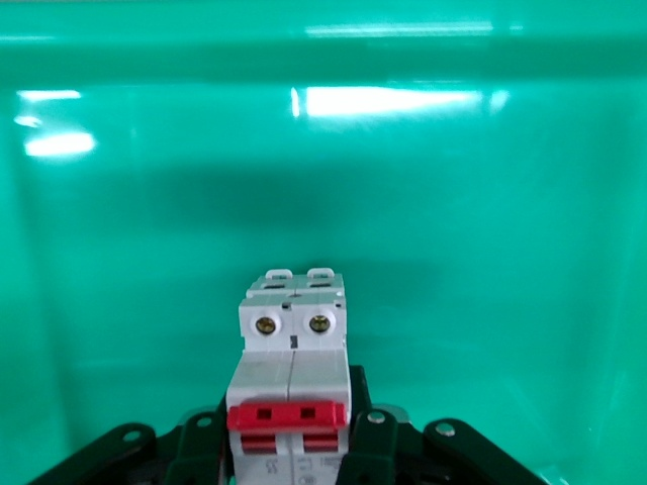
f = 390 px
Compute the norm of the vector from the white breaker seen at x=291, y=345 to the spot at x=624, y=140. I need it in centimeters. Leave out the unit. -> 16.4
Range to the spot at x=556, y=423 in centimeters? Leave out the unit. -> 20.4
Depth-wise, the spot at x=375, y=433 or the white breaker seen at x=291, y=345: which comes first? -> spot at x=375, y=433
At what distance from the camera does the spot at x=21, y=180 appear in centimeters? Leave out the unit. -> 17.6
Is the spot at x=624, y=140 less than 30 centimeters away from where the picture was taken? Write 1 for yes and 0 for no. -> 1
Estimate the camera's range to the spot at x=575, y=98. I need it in centimeters. Leave out the unit. -> 16.2
